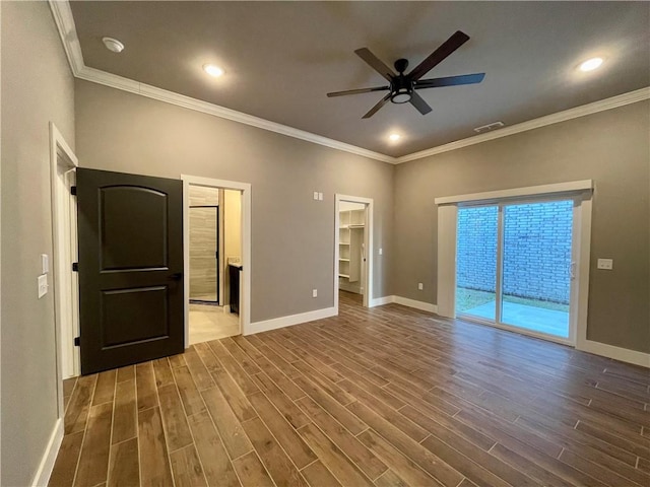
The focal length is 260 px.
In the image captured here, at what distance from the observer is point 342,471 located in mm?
1535

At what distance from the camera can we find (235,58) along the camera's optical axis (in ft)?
7.94

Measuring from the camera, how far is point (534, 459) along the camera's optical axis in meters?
1.65

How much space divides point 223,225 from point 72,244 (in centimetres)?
246

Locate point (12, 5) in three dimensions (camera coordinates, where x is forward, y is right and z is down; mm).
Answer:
(1243, -1492, -1138)

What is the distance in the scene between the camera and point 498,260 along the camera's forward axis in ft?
13.6

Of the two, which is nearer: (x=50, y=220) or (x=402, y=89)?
(x=50, y=220)

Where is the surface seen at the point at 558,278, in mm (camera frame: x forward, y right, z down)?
(3598, 3222, 484)

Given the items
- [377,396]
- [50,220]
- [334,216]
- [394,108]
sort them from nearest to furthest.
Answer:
[50,220] → [377,396] → [394,108] → [334,216]

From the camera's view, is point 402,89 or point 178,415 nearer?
point 178,415

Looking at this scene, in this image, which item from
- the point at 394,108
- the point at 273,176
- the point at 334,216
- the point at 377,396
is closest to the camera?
the point at 377,396

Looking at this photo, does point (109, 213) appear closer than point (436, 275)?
Yes

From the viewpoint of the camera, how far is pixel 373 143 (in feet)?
15.1

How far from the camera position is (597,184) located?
3215 millimetres

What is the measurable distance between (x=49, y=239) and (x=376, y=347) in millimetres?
3235

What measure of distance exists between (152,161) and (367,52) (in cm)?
256

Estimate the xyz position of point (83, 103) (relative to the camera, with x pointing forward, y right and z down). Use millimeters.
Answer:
(2609, -2419, -1400)

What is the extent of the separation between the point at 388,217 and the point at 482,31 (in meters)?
3.62

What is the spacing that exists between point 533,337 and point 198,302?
18.7 feet

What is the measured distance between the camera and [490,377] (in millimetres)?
2613

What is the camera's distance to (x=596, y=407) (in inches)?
85.8

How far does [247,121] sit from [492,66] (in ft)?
9.54

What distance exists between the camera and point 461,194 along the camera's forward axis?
449 cm
